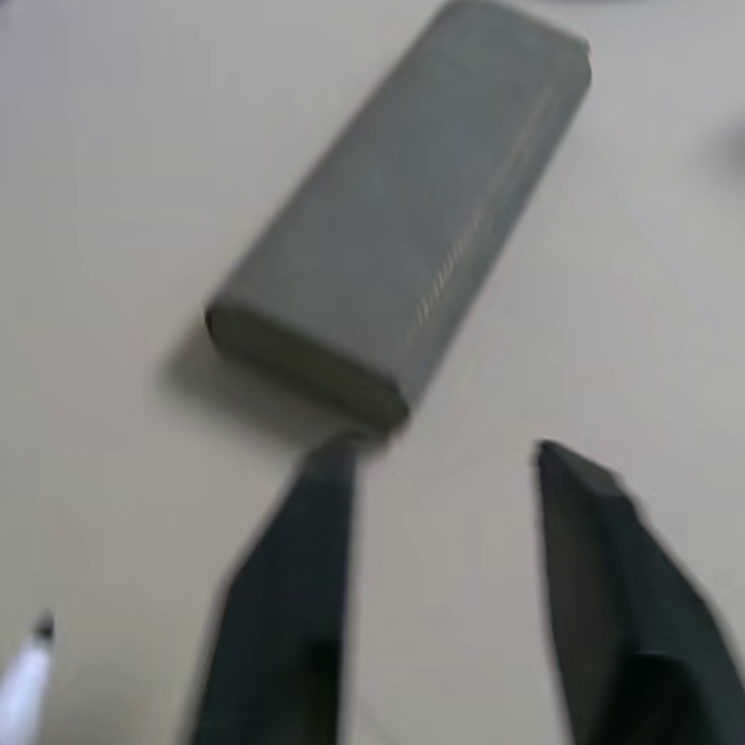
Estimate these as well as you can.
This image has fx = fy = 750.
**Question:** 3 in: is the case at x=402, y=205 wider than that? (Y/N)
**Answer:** N.

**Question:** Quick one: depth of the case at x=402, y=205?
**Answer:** 0.206 m.

